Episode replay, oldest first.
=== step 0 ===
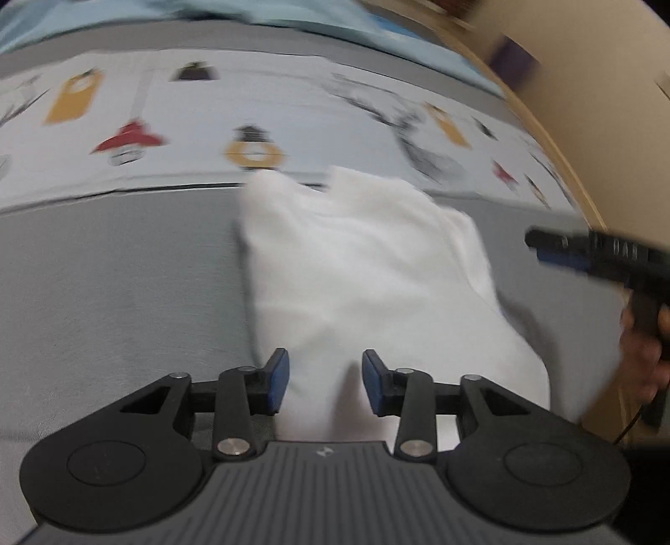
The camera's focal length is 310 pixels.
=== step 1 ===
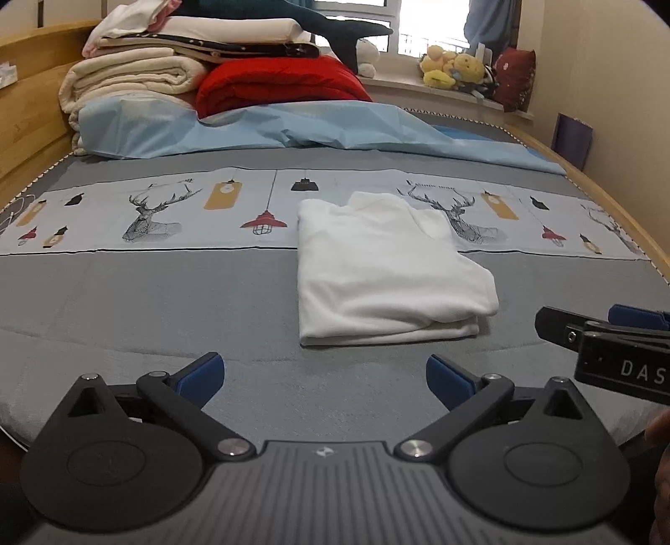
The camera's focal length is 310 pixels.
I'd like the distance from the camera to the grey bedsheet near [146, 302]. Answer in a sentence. The grey bedsheet near [146, 302] sits about 0.374 m away.
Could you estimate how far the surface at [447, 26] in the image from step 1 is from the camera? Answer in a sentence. I'd say 1.576 m.
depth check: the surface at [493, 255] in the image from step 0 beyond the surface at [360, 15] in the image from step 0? no
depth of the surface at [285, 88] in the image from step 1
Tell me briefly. Estimated at 0.804 m.
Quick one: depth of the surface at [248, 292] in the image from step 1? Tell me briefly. Roughly 0.399 m.
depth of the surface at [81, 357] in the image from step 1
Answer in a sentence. The surface at [81, 357] in the image from step 1 sits about 0.294 m away.
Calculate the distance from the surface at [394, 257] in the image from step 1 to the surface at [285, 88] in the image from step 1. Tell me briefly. 0.715 m or so.
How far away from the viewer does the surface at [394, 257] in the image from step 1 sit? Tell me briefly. Somewhere near 0.399 m.
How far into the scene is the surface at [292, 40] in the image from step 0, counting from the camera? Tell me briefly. 0.401 m, roughly.
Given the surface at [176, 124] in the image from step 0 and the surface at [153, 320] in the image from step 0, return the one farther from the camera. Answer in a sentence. The more distant is the surface at [176, 124] in the image from step 0.
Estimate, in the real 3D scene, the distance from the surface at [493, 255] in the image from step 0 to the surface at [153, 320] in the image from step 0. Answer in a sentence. That's roughly 0.334 m.
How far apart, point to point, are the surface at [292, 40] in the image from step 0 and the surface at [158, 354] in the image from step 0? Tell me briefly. About 0.506 m.
